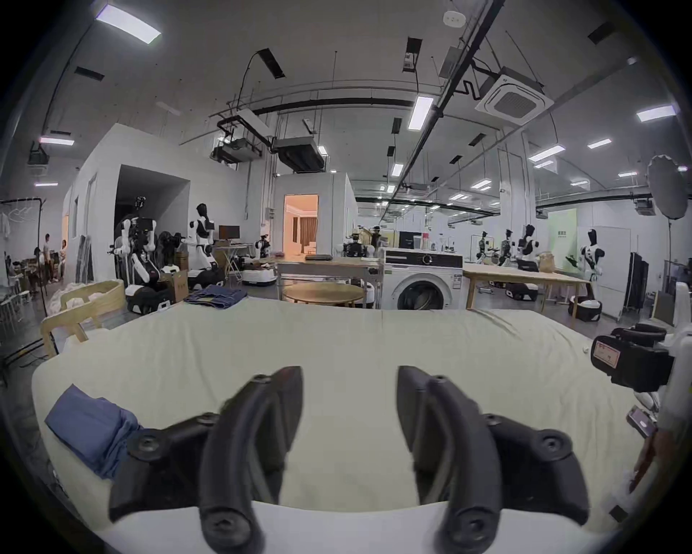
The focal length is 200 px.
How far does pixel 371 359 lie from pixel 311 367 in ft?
0.536

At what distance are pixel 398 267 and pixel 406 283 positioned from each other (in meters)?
0.131

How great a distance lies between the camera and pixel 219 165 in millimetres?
4430

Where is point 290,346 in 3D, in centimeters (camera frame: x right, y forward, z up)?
(-16.8, 57.9, -20.5)

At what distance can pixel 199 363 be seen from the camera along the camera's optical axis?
0.409 metres

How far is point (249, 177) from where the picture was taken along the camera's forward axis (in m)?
5.456

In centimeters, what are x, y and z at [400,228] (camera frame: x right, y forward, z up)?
(217.8, 797.2, 198.3)

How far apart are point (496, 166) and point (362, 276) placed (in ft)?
25.264

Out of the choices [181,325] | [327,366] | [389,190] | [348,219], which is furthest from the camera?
[389,190]

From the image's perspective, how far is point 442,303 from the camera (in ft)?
4.627

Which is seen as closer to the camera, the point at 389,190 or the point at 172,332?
the point at 172,332

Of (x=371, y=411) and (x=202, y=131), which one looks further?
(x=202, y=131)

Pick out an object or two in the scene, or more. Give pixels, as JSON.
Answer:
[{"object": "blue folded garment", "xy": [91, 430]}]

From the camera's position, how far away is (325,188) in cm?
613.3

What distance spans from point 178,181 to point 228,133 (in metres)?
1.774

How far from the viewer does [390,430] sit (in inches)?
11.38

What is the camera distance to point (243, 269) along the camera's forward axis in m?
4.158

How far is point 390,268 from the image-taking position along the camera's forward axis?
138.6 cm
